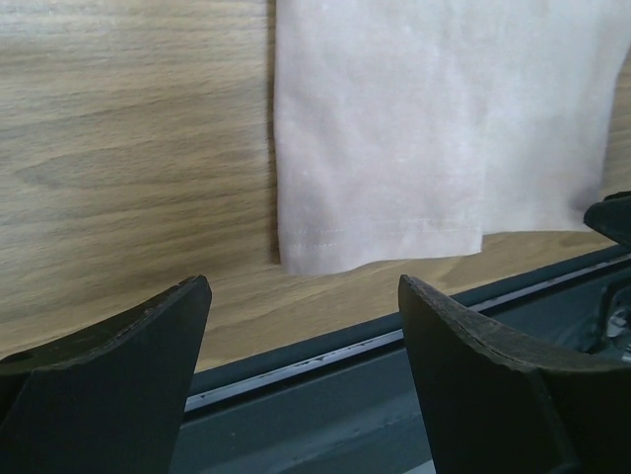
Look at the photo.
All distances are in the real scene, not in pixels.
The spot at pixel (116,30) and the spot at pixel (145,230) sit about 75 mm from each other.
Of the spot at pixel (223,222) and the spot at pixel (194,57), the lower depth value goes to the spot at pixel (194,57).
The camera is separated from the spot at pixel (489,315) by 277 mm.
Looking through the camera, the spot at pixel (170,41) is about 141 mm away.
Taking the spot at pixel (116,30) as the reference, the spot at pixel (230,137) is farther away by 28 mm.
